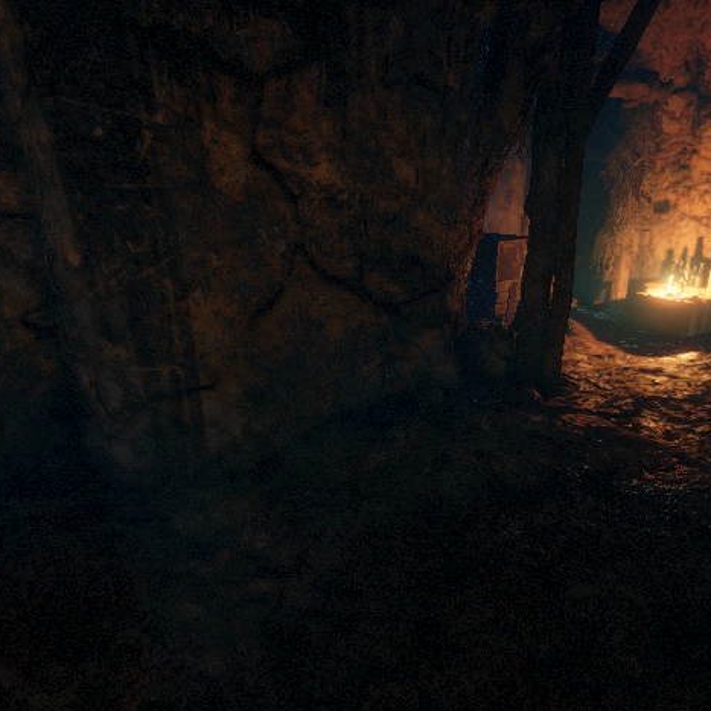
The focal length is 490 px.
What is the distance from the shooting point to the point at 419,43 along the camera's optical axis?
15.0ft

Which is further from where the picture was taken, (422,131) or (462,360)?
(462,360)

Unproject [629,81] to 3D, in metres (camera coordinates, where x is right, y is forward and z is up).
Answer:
(4.24, 7.71, 4.19)

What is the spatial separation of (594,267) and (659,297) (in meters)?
2.21

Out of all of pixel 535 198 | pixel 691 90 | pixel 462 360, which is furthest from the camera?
pixel 691 90

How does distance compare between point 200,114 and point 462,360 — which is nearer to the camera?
point 200,114

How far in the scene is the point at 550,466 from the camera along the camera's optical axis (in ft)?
13.8

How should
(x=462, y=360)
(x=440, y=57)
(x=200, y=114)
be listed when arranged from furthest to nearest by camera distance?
(x=462, y=360) > (x=440, y=57) > (x=200, y=114)

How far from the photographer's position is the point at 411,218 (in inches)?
198

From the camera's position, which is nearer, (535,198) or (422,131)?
(422,131)

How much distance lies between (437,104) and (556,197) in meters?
1.66

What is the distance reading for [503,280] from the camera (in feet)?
28.4

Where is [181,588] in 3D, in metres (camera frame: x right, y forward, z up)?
(-1.06, 2.93, -1.44)

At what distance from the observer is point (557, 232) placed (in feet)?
17.9

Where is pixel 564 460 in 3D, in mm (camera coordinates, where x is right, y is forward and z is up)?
(1868, 4242, -948)

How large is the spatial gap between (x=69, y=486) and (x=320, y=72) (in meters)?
4.18

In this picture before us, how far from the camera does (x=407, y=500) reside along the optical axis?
153 inches

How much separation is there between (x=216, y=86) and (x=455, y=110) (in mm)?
2305

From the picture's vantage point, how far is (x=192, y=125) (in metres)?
3.81

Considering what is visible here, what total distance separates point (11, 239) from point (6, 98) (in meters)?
1.22

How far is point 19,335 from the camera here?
15.8 feet

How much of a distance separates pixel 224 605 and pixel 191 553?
646mm

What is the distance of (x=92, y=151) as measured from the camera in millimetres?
3590
